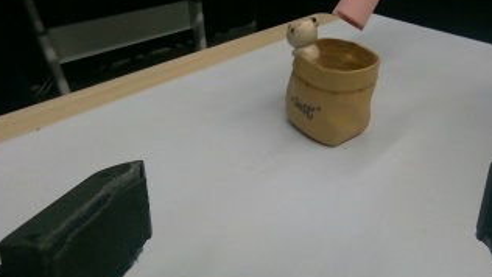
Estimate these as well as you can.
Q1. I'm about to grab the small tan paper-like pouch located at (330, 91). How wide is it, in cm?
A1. Just about 7.6 centimetres.

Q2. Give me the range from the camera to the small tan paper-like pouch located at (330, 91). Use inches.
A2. About 11.2 inches from the camera.

